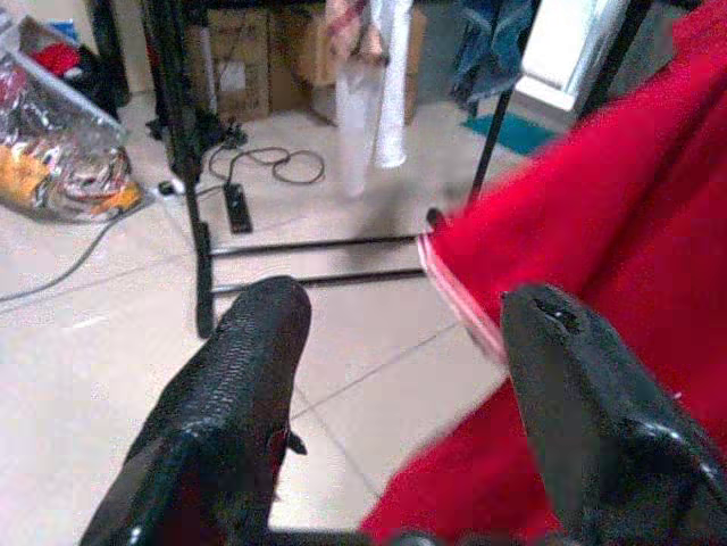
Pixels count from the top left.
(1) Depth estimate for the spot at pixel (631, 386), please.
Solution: approx. 2.5in
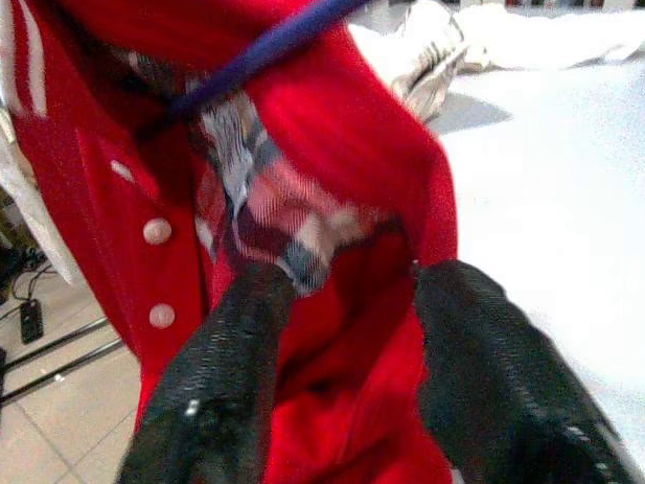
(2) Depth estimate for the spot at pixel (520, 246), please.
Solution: approx. 10.1in
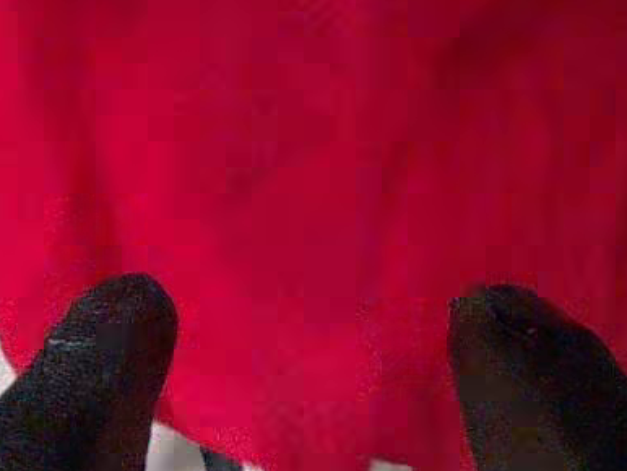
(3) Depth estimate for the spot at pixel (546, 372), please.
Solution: approx. 3.0in
